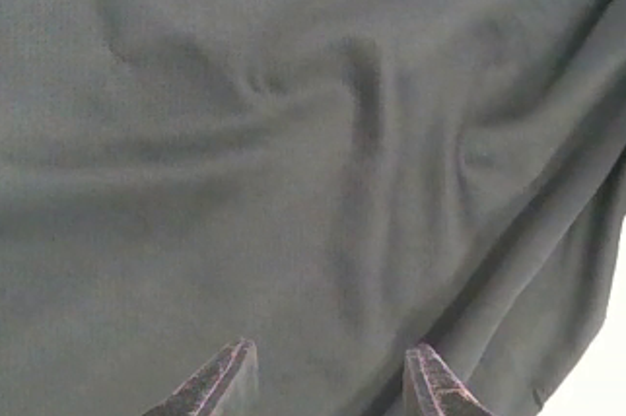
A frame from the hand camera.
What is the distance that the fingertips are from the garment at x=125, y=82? 105 mm.
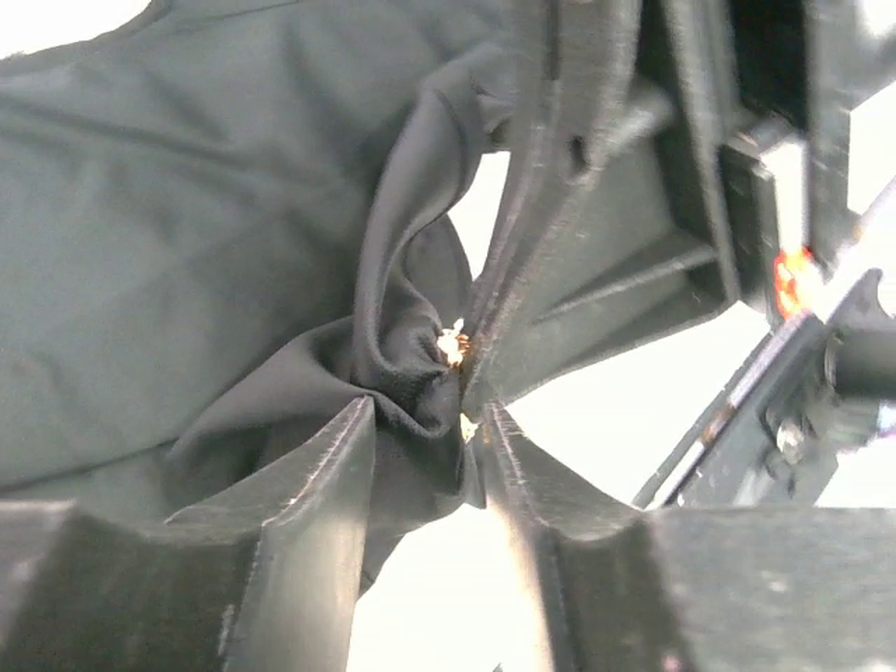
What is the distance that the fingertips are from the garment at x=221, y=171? 161 mm.
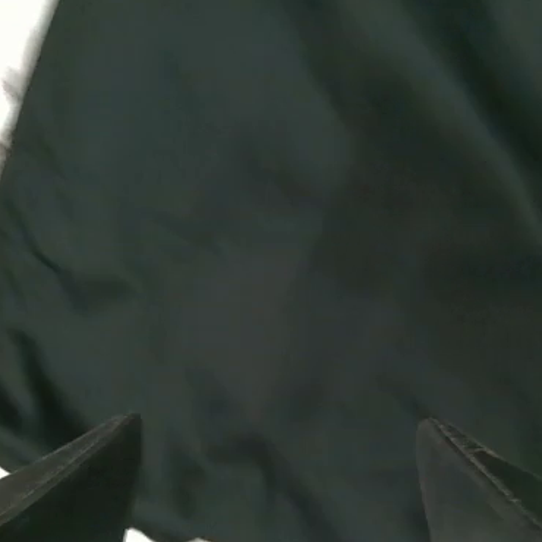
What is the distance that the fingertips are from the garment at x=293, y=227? 128 mm.
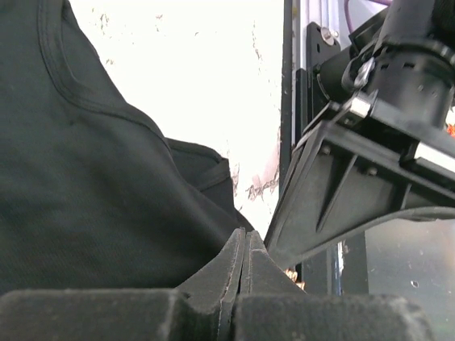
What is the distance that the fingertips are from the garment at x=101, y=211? 126 mm.
